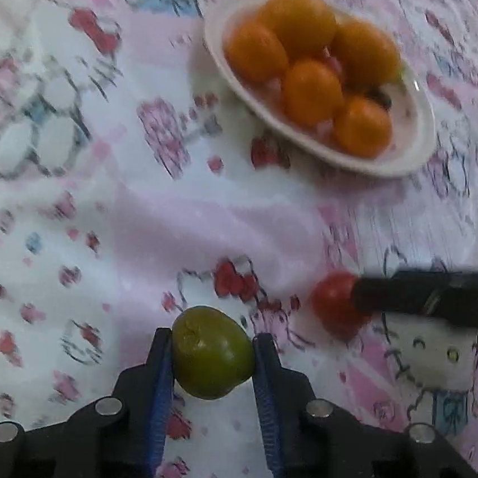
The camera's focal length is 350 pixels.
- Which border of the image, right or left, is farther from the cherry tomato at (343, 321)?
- Left.
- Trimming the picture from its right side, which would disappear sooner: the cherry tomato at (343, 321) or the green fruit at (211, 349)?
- The cherry tomato.
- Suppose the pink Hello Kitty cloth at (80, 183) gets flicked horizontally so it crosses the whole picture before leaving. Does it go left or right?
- Right.
